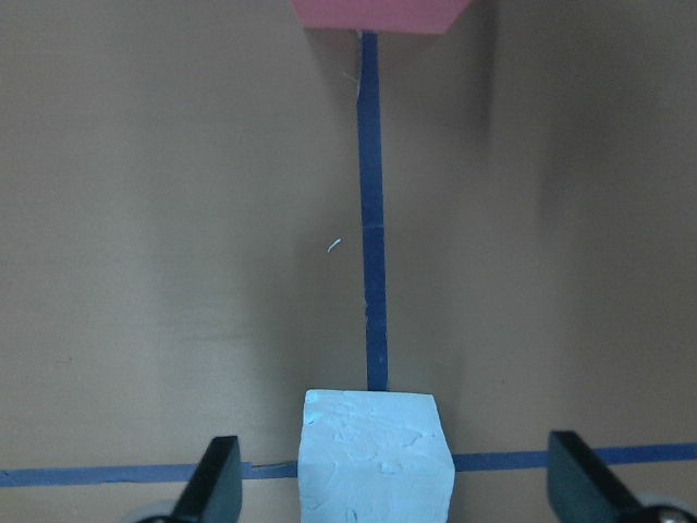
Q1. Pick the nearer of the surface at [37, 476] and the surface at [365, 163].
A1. the surface at [365, 163]

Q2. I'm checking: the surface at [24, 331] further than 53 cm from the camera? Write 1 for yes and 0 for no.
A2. 0

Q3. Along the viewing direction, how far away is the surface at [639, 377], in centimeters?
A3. 24.3 cm

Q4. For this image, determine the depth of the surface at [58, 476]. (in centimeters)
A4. 25.4 cm

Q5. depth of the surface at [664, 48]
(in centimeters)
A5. 20.9 cm

